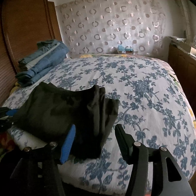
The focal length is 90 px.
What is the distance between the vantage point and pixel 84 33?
163.4 centimetres

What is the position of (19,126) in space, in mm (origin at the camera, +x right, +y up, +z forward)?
(-187, -66, 157)

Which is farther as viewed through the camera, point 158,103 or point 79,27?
point 79,27

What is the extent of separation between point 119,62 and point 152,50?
169.7 centimetres

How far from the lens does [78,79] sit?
302 mm

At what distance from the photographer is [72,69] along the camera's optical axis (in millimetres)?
383

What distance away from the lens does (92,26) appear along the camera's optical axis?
58.76 inches

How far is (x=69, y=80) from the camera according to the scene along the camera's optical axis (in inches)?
12.10

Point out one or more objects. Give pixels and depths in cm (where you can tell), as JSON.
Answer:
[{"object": "pants", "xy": [65, 111], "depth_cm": 17.7}, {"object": "wooden headboard", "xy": [25, 37]}]

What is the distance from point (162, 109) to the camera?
6.25 inches

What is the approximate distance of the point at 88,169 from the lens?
0.101 meters

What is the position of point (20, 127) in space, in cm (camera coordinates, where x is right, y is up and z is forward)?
(-18.3, -6.7, 15.7)

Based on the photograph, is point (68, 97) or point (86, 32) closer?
point (68, 97)

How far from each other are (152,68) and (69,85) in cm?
30.3

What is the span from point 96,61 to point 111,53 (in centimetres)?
165.6

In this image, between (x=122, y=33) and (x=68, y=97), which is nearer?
(x=68, y=97)

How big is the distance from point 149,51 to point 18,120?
2078mm

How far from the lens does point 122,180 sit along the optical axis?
0.083 m
